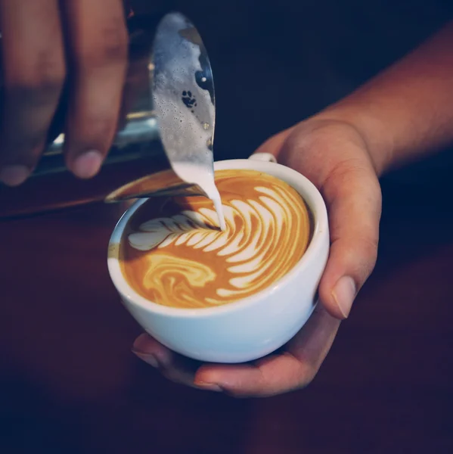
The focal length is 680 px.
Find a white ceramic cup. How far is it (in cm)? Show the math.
Position in the image: (248, 312)
Edge pixels: (157, 340), (328, 237)
Span in pixels = √((328 - 157)² + (340 - 237)²) = 200 px
True span ≈ 8.8 cm
Distance from the camera = focal length · true span / span in pixels = 680 · 8.8 / 200 = 29.9 cm
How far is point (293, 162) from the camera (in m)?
0.416
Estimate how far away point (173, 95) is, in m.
0.321
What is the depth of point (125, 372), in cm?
36.7
